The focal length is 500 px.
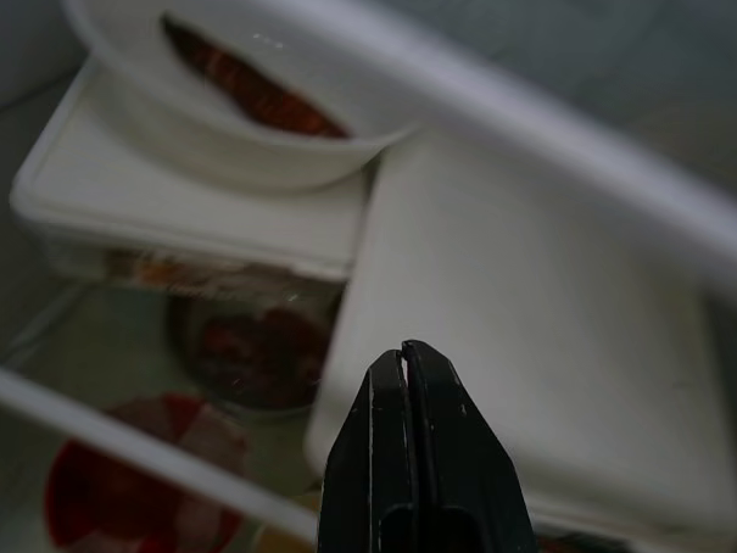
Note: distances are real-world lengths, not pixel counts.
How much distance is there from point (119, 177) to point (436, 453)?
0.612ft

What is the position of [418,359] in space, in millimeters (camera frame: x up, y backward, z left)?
(-15, -91, -9)

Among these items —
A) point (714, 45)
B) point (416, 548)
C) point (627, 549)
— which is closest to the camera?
point (416, 548)

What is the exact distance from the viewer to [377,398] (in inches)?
3.23

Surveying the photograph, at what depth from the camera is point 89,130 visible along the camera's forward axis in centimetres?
21.2

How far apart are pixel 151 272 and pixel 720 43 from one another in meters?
0.318

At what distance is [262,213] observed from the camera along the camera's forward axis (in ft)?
0.711

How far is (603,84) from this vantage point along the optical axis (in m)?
0.295

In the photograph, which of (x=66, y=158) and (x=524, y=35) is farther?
(x=524, y=35)

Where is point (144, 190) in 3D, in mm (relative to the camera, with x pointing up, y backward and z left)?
(36, -203, 94)

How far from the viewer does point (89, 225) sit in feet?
0.607

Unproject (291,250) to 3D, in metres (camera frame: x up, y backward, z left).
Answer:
(0.011, -0.210, 0.033)

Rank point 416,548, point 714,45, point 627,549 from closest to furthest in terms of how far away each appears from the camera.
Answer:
point 416,548
point 627,549
point 714,45

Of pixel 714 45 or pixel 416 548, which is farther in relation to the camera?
pixel 714 45

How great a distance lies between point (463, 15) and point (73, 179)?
0.232m

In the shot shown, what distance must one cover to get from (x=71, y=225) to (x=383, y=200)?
0.402ft

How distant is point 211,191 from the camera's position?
0.706 ft

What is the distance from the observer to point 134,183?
0.204 meters

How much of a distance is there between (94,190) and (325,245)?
0.316 feet

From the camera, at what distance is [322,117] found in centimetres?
23.3

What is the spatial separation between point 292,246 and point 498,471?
0.510ft

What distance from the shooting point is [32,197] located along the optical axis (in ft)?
0.602
